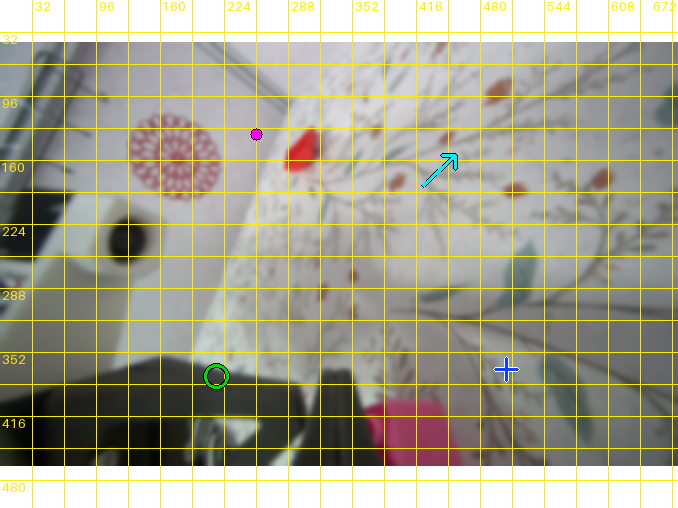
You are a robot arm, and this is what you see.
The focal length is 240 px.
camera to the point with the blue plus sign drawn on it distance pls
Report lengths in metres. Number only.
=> 0.094
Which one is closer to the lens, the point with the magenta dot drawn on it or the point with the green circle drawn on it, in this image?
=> point with the green circle drawn on it
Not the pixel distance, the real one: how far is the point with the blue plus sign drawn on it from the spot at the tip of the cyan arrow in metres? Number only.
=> 0.113
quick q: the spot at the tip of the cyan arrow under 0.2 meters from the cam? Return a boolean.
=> true
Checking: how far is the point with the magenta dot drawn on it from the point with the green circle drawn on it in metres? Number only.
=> 0.633
